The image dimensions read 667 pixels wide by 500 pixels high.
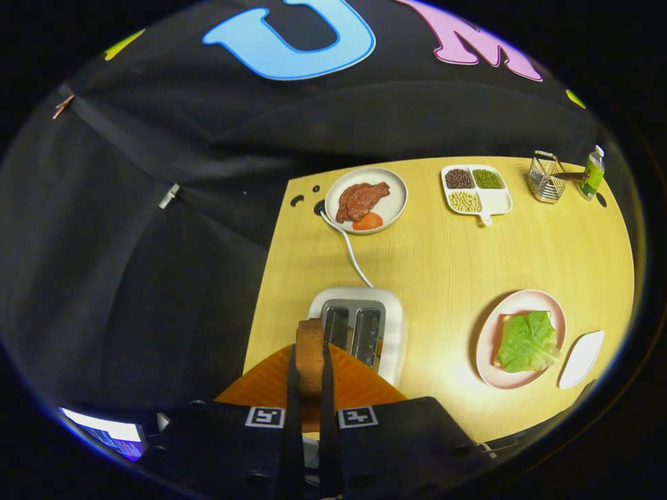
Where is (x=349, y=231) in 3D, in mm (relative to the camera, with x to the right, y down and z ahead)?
(36, -49, 523)

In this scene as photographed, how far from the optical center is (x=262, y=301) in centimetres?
53.7

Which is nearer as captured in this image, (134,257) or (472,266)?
(472,266)

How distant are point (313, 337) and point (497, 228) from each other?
0.468 meters

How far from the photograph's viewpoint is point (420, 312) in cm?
39.0

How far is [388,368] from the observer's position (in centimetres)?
22.2

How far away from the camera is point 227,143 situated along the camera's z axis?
569 millimetres

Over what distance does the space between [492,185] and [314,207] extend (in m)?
0.477

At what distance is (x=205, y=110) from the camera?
429 millimetres

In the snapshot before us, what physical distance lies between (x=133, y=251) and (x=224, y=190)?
0.426 m

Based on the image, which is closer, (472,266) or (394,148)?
(472,266)

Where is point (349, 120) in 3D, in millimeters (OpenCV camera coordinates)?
(47, -380, 494)

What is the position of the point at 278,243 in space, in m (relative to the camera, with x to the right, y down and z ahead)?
(-0.151, -0.021, 0.610)

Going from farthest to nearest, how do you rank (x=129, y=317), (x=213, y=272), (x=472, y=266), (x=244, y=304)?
(x=244, y=304)
(x=213, y=272)
(x=129, y=317)
(x=472, y=266)

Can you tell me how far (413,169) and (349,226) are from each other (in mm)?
259

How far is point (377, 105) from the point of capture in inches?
17.10

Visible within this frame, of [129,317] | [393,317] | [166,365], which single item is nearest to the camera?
[393,317]

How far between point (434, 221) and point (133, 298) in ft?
2.901

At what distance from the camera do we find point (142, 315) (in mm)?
507

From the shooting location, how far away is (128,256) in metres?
0.505

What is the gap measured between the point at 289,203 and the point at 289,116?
0.996ft

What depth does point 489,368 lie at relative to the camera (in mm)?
275

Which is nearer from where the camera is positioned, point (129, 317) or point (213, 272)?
point (129, 317)
